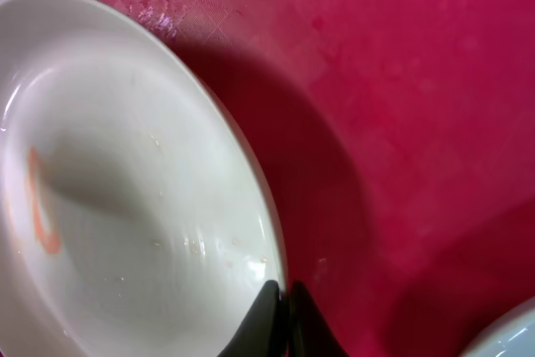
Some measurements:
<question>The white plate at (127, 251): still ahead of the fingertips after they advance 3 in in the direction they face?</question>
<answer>no</answer>
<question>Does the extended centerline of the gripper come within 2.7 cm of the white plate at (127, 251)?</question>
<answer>no</answer>
